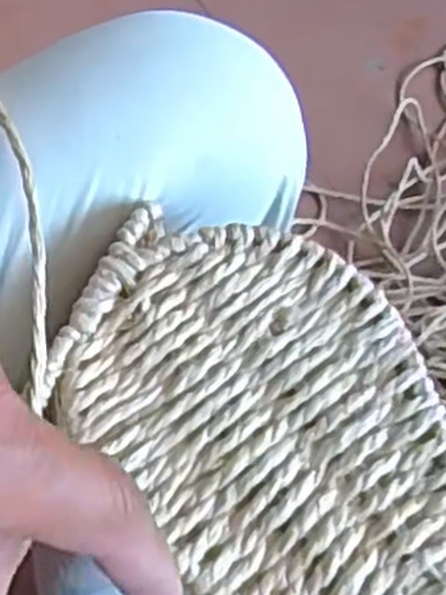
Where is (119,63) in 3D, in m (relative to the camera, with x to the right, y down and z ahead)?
(-0.040, -0.091, 0.334)

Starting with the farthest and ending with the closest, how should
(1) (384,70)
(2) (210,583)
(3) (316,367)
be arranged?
(1) (384,70)
(3) (316,367)
(2) (210,583)

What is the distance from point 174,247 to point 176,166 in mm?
38

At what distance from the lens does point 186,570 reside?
0.889ft

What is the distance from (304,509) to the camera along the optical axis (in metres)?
0.281

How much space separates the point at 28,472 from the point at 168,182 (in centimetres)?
16.2

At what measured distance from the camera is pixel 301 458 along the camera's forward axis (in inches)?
11.33

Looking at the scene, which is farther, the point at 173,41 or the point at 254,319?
the point at 173,41

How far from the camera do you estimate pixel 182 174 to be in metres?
0.336

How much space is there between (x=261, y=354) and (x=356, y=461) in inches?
1.67

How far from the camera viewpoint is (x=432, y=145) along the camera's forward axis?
3.087 ft

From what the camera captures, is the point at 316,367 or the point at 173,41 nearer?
the point at 316,367

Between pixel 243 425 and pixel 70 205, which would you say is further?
pixel 70 205

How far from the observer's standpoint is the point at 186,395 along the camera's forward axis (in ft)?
0.957

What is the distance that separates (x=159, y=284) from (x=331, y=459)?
77mm

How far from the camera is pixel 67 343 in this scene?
29.4 cm

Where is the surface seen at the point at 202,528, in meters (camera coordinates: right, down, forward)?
(-0.007, 0.067, 0.277)

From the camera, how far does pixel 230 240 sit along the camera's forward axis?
31.5 cm

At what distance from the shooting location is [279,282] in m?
0.311

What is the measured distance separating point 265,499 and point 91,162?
0.433 feet

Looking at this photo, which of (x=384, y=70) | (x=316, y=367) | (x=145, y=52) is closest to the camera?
(x=316, y=367)

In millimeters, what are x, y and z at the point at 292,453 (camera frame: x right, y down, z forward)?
(20, 46, 288)

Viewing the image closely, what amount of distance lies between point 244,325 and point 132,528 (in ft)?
0.317
